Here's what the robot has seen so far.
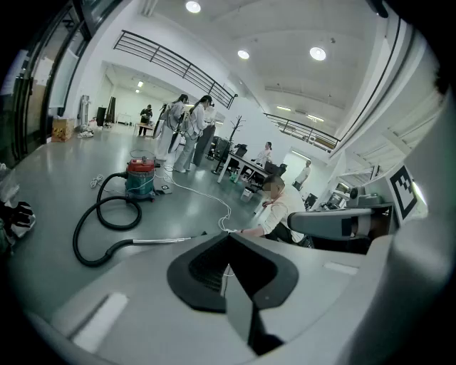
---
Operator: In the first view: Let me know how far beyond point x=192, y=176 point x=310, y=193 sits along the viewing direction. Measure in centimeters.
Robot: ~317 centimeters
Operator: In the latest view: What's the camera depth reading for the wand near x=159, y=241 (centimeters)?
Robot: ~74 centimeters
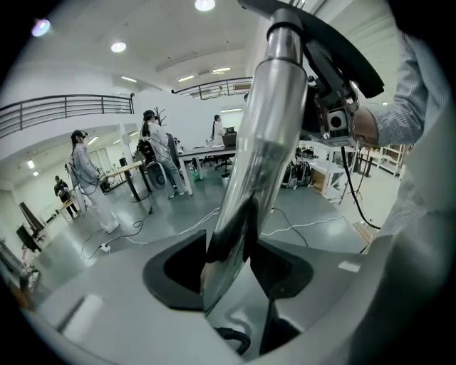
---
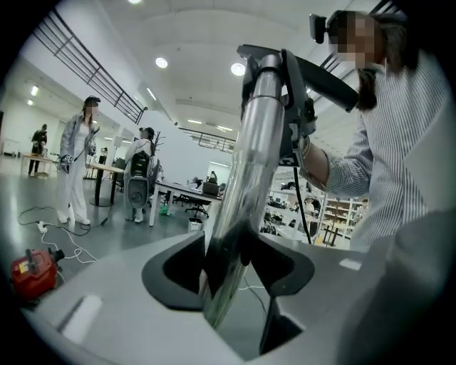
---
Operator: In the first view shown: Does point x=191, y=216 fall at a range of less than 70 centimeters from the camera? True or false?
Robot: false
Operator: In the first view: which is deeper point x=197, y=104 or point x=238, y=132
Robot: point x=238, y=132
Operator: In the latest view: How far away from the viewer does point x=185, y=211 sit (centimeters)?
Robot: ~294 centimeters
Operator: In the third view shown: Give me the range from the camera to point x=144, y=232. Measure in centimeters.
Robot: ~127 centimeters
